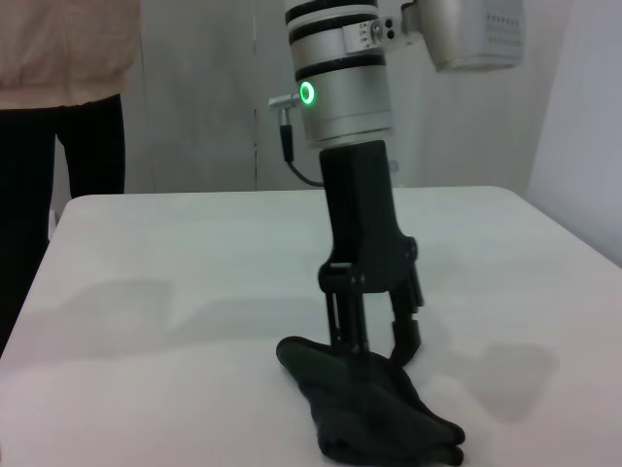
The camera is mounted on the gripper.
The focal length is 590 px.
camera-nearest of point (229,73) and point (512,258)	point (512,258)
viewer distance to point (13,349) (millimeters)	446
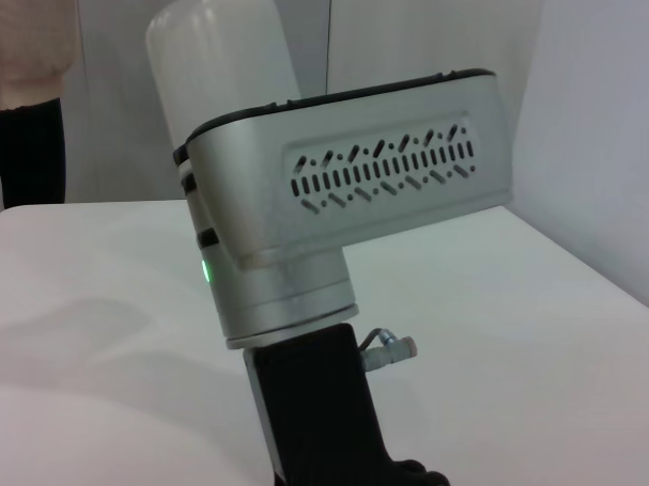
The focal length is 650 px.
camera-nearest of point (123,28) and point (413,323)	point (413,323)
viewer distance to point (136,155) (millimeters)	1899
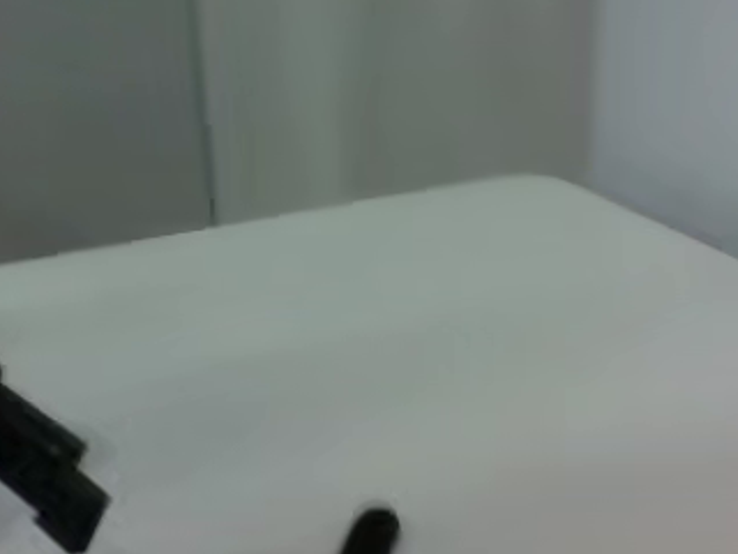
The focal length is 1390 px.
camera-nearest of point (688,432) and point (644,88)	point (688,432)
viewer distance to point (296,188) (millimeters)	1755
